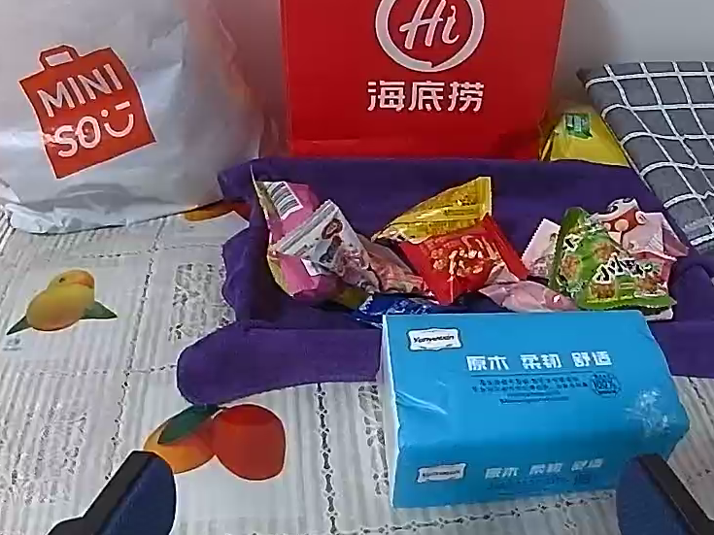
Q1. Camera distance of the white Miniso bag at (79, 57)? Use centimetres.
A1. 35.8 cm

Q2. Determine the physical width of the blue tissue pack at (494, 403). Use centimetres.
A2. 9.7 cm

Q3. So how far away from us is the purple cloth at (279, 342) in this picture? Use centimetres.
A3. 33.4 cm

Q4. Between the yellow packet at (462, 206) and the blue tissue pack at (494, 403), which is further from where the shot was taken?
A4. the yellow packet

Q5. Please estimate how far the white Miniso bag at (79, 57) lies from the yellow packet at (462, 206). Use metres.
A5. 0.298 m

